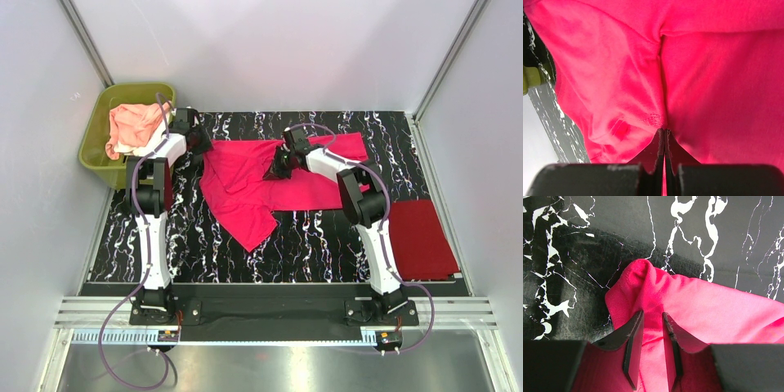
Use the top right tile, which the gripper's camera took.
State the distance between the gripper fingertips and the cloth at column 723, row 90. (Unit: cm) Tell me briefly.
Around 6.5 cm to the cloth at column 723, row 90.

